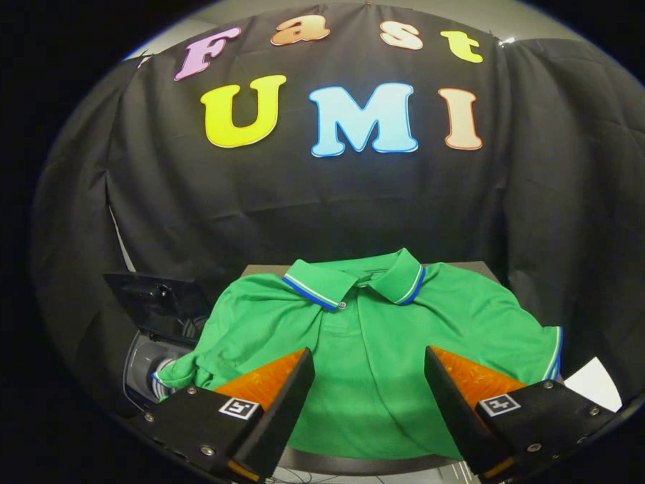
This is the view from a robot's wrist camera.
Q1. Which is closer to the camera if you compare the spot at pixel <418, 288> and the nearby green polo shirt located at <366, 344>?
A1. The nearby green polo shirt located at <366, 344>

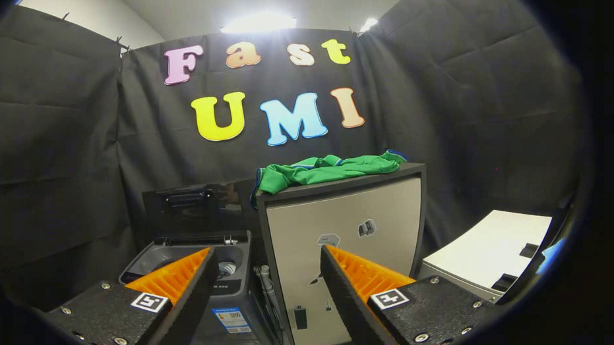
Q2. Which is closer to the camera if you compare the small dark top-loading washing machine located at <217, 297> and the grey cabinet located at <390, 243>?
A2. The small dark top-loading washing machine

